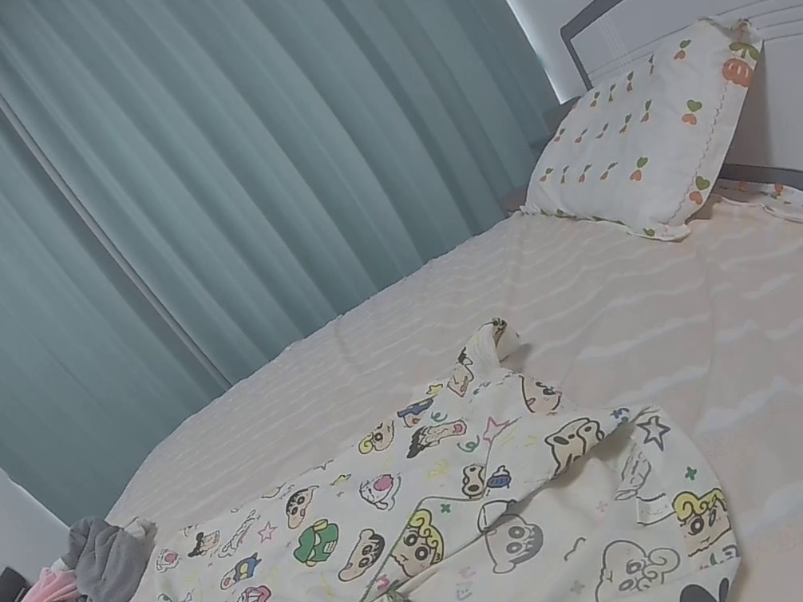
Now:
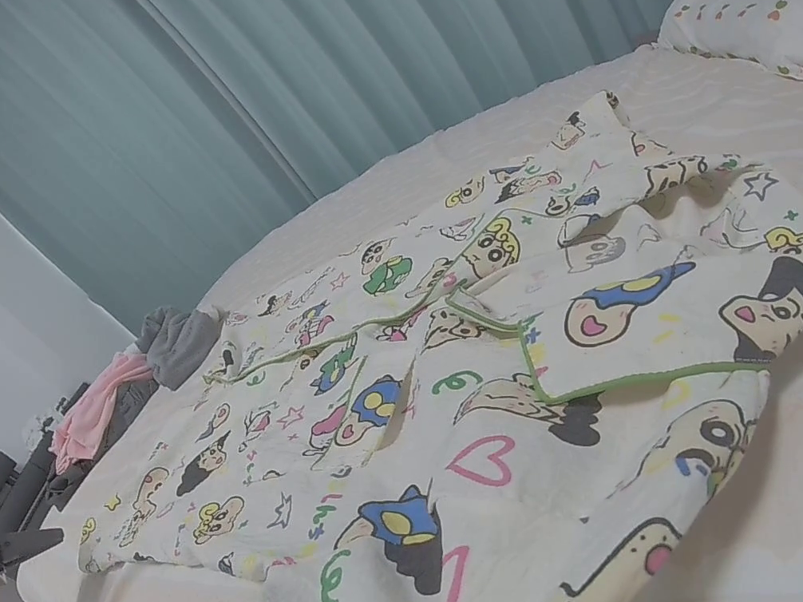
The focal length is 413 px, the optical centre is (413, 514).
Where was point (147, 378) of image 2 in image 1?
[77, 598]
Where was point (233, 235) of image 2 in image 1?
[149, 418]
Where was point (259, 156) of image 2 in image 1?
[169, 342]
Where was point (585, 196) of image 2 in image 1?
[496, 475]
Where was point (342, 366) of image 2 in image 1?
out of view
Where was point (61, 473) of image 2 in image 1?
out of view
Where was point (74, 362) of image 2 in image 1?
out of view
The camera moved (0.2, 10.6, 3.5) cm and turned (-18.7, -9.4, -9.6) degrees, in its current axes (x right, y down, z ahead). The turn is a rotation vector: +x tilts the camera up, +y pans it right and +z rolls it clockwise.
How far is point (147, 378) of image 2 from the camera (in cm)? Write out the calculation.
In image 1: (77, 598)
Lens distortion: too large to triangulate
Depth by eye ≈ 78.1 cm
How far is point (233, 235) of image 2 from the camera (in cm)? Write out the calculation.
In image 1: (149, 418)
Lens distortion: too large to triangulate
Depth by eye ≈ 161.8 cm
